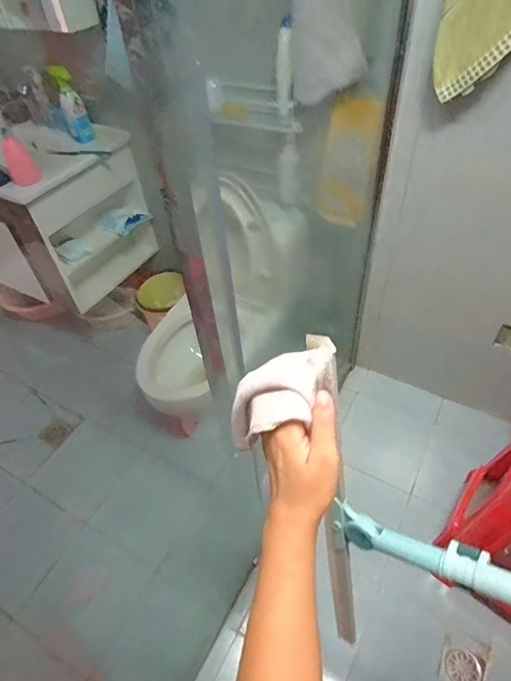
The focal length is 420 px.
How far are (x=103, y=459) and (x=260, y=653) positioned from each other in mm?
1496

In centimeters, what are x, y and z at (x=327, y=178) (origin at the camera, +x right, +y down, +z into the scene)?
(20.5, -46.3, 121.3)

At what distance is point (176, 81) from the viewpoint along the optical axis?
124.5 cm

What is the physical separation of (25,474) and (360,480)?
1.275m

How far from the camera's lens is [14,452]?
1621 mm

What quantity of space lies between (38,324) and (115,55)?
50.00 inches

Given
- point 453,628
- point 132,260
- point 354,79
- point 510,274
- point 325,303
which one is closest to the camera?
point 354,79

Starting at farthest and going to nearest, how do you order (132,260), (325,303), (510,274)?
(132,260) > (325,303) > (510,274)

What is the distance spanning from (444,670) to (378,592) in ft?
0.738

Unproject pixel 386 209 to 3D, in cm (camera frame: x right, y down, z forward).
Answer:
(38.7, -38.5, 125.0)

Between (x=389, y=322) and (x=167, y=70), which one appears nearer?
(x=167, y=70)

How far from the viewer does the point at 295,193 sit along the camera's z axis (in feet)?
4.252

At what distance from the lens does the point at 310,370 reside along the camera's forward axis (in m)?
0.352

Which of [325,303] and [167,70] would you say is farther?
[325,303]

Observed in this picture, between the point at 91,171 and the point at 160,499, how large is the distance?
1.231 m

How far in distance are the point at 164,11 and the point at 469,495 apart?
64.44 inches

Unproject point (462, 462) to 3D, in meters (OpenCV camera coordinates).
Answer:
(0.773, 0.455, 1.585)

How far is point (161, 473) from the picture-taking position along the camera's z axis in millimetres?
1560

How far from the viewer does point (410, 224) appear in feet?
4.196

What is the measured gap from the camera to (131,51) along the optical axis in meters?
1.221

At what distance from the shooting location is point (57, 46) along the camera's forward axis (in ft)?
4.432

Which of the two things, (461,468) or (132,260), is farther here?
(132,260)

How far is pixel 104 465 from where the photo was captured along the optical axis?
1.659 meters
